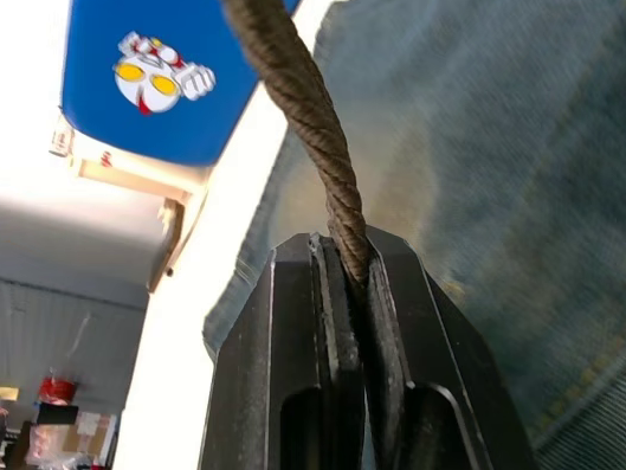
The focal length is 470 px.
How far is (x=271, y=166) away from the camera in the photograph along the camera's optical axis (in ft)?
1.375

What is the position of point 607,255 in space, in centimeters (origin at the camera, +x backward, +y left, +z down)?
(-10.0, -6.3, 0.4)

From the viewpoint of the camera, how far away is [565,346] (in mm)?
102

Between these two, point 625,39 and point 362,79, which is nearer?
point 625,39

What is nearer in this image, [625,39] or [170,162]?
[625,39]

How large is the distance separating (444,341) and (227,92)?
518mm

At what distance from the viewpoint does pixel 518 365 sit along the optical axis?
0.111 m

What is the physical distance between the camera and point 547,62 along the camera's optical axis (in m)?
0.132

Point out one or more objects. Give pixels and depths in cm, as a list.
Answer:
- belt (290, 82): 6.4 cm

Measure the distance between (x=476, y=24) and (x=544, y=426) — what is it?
0.137m

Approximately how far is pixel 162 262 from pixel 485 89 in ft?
2.331

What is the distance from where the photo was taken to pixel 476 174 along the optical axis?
14.6 cm

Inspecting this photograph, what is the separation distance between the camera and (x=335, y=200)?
0.243 feet

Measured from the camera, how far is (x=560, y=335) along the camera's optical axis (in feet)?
0.341

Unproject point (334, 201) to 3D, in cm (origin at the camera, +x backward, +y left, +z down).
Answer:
(-7.4, -0.3, -0.5)

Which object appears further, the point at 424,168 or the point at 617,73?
the point at 424,168

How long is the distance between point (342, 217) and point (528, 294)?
0.066 m

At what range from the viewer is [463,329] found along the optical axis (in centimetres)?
6.4
